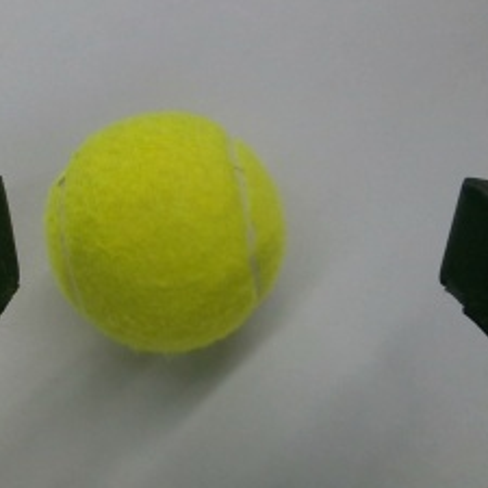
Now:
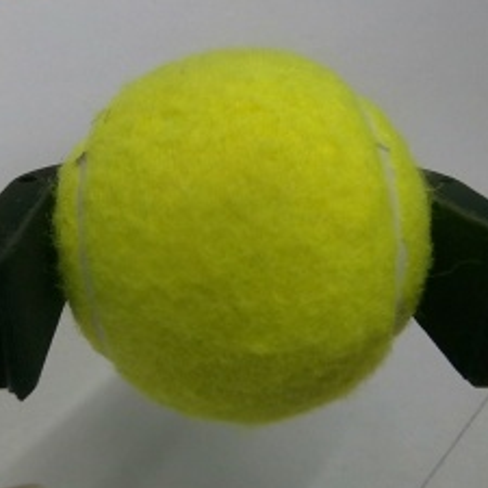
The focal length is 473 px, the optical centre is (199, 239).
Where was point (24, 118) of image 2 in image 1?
[37, 89]
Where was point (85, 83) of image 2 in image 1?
[104, 50]
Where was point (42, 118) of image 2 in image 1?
[55, 89]
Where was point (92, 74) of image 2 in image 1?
[111, 40]
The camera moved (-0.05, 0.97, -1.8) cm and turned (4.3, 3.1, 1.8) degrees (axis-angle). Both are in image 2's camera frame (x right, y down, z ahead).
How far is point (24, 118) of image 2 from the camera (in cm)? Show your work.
Match in image 1: (37, 89)
Lens distortion: small
Without the rotation = (37, 89) rotated by (-4.3, -3.1, -1.8) degrees = (7, 130)
Parallax in x = 7 - 24 = -17 px
Pixels from centre = 7 - 199 = -192 px
Depth = (focal length * move right - pixels from centre * move ahead) / parallax = (473 * (-0.05) - (-192) * (-1.8)) / (-17) = (-23.65 - 345.6) / (-17) = -369.25 / (-17) = 21.7 cm
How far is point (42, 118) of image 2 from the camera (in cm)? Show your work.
Match in image 1: (55, 89)
Lens distortion: small
Without the rotation = (55, 89) rotated by (-4.3, -3.1, -1.8) degrees = (26, 130)
Parallax in x = 26 - 42 = -16 px
Pixels from centre = 26 - 199 = -173 px
Depth = (focal length * move right - pixels from centre * move ahead) / parallax = (473 * (-0.05) - (-173) * (-1.8)) / (-16) = (-23.65 - 311.4) / (-16) = -335.05 / (-16) = 20.9 cm
